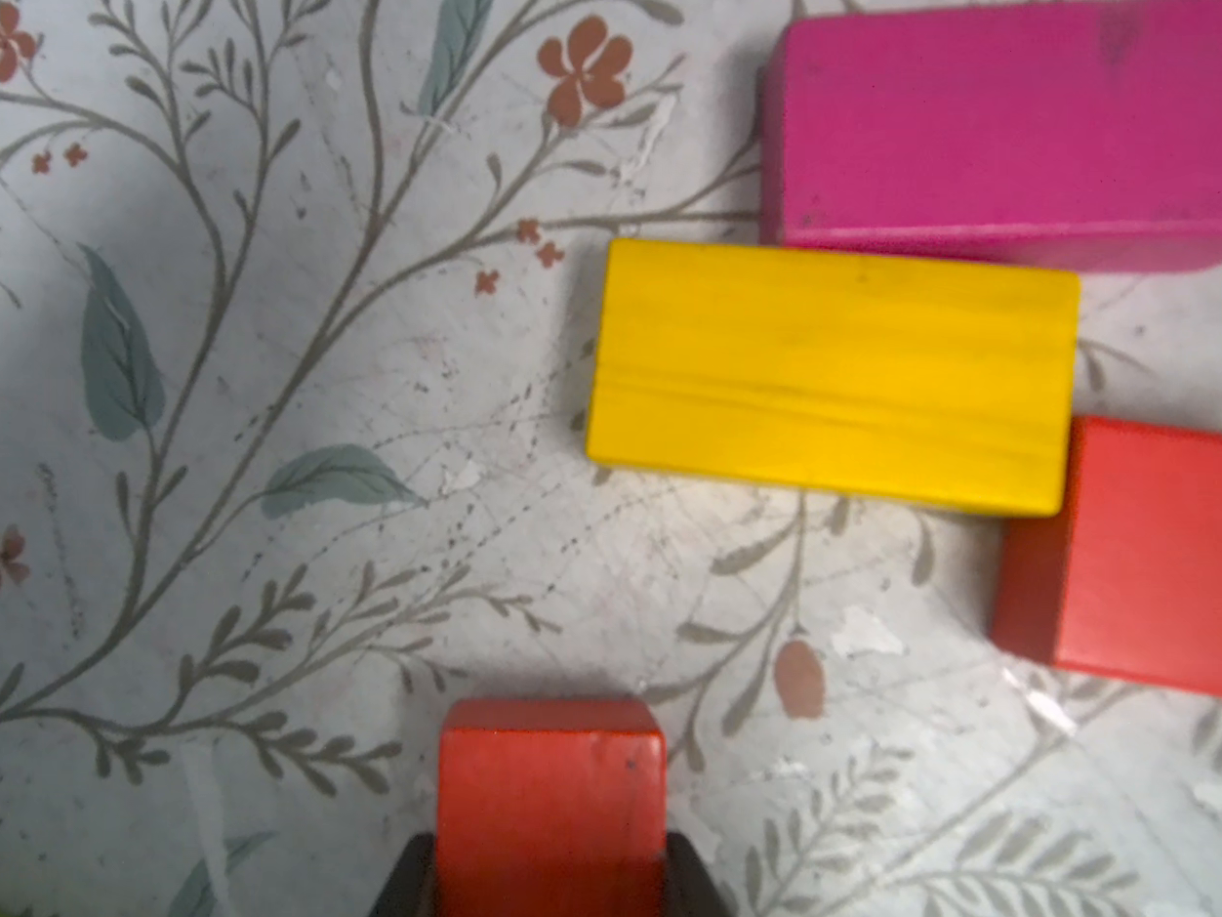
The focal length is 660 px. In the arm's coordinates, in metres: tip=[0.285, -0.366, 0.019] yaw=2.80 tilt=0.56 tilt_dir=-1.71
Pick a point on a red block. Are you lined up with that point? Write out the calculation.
Red block: pixel (549, 804)
Spot straight below the gripper: (541, 866)
Gap right in the picture ≈ 0.003 m
Gap up in the picture ≈ 0.014 m
Picture right, in the arm's axes = (cos(yaw), sin(yaw)) = (cos(2.80), sin(2.80)) = (-0.942, 0.335)
Picture up, in the arm's axes = (-sin(yaw), cos(yaw)) = (-0.335, -0.942)
Move = gap right · picture right + gap up · picture up = 0.003 · (-0.942, 0.335) + 0.014 · (-0.335, -0.942) = (-0.008, -0.012) m
Goal = tip + move = (0.285, -0.366) + (-0.008, -0.012) = (0.277, -0.378) m
Distance to move = √((-0.008)² + (-0.012)²) = 0.014 m
Lined up (within 0.02 m)? 0.014 < 0.02, so yes
